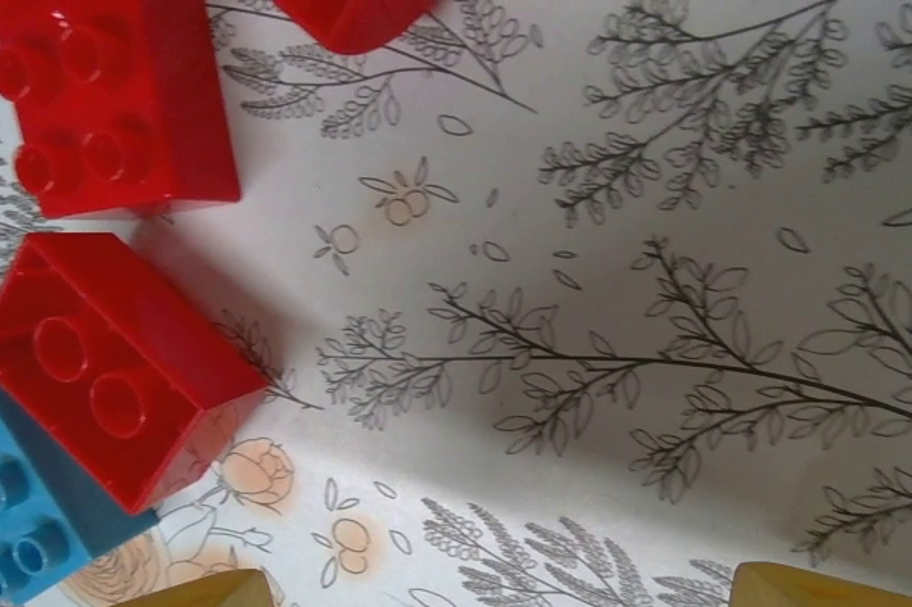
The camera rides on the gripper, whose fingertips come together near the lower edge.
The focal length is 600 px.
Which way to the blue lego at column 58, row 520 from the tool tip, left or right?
left
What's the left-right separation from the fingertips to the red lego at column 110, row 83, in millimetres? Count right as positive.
-67
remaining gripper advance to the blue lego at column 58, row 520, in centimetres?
3.4
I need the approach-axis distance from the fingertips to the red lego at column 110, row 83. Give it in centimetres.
4.4
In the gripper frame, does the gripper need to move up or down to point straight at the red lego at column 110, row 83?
up
